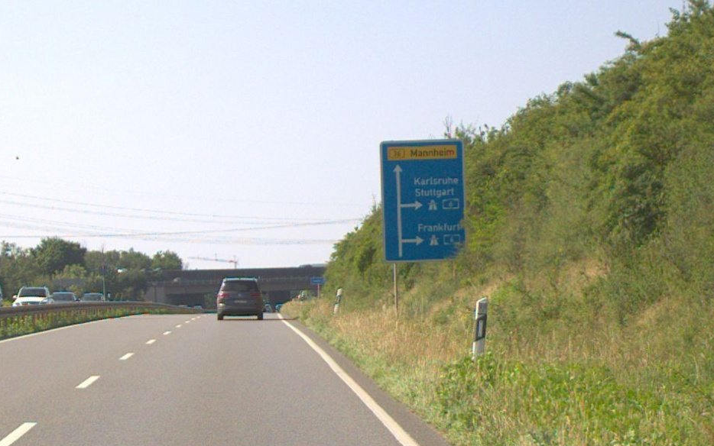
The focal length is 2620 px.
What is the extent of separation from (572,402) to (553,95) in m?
43.3

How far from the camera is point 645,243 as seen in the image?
44533 mm

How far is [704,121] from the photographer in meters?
40.0

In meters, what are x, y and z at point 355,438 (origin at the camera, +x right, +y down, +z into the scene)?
(-0.02, 1.94, 23.60)

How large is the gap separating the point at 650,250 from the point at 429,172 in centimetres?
3617

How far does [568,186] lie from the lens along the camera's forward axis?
195 feet

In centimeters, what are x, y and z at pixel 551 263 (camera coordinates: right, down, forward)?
(423, 86, 5721)

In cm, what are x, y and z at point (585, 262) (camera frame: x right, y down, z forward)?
(465, 80, 5375)

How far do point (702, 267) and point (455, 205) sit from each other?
40530mm

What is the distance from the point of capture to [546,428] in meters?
20.2

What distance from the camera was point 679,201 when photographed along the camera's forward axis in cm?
4416

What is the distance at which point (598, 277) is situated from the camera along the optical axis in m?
49.1

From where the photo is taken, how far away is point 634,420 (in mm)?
19425

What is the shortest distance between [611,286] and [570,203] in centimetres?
1550

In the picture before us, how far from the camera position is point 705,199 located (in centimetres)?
4252

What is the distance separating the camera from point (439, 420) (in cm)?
2620
